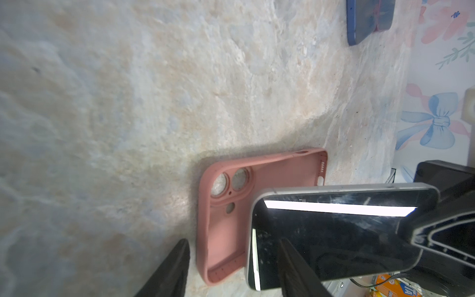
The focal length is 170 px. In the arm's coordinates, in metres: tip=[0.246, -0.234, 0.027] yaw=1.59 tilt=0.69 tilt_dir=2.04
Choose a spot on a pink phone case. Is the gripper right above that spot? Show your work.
Pink phone case: pixel (223, 232)
Where the gripper would land: (215, 232)
Error right in the image ≈ 0.007 m
Error up in the image ≈ -0.002 m
Image right, in the arm's axes = (cos(yaw), sin(yaw)) = (cos(1.59), sin(1.59)) = (-0.019, 1.000)
Image up, in the arm's axes = (-sin(yaw), cos(yaw)) = (-1.000, -0.019)
Move = error right × image right + error up × image up = 0.007 × (-0.019, 1.000) + (-0.002) × (-1.000, -0.019) = (0.002, 0.007) m
New position = tip + move = (0.246, -0.234) + (0.002, 0.007) = (0.248, -0.227) m
Distance to move = √(0.002² + 0.007²) = 0.007 m
Lined up (within 0.02 m)? 0.007 < 0.02, so yes
